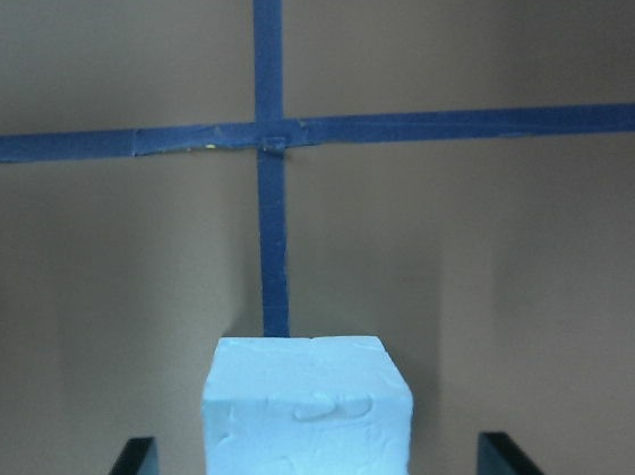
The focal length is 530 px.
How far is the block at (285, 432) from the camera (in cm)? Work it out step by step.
Real size ≈ 5.7 cm
Endpoints: (204, 432), (409, 432)
Apparent size = 409 - 204 = 205 px
Distance = focal length · real size / apparent size = 530 · 5.7 / 205 = 14.7 cm
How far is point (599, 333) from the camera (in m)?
0.198
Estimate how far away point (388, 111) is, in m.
0.190
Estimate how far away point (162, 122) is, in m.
0.193
